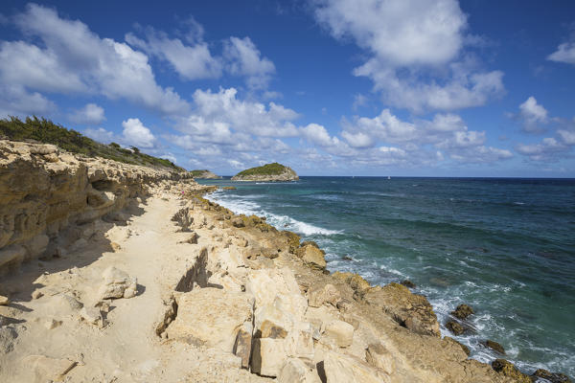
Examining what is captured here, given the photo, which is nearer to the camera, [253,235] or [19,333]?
[19,333]

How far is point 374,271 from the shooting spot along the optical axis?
47.4 ft

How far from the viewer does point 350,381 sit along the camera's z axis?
175 inches

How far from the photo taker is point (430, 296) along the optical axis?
11852 mm

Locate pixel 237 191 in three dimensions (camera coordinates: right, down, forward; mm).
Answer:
(-14739, -140, 69312)

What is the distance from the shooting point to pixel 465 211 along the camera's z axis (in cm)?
3609

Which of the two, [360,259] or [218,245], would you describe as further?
[360,259]

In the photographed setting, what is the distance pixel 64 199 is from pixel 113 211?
3546 mm

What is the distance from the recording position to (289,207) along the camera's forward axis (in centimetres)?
3881

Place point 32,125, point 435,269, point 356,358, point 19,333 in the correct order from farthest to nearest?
1. point 32,125
2. point 435,269
3. point 356,358
4. point 19,333

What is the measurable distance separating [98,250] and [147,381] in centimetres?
556

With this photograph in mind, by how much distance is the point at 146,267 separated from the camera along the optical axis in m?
7.16

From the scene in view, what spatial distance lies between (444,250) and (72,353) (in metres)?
21.5

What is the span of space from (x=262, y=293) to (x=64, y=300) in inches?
174

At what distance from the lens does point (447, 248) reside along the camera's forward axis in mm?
18875

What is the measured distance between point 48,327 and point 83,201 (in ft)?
19.8

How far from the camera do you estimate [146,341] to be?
14.6 feet

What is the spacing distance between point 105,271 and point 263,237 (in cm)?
1277

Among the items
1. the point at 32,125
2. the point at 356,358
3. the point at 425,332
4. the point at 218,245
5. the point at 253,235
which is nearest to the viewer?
the point at 356,358

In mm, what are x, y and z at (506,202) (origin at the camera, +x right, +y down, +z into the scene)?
(42805, 2154, 46250)

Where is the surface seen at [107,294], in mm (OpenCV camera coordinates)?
(-3957, 2269, 5211)

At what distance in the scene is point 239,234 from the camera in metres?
17.8
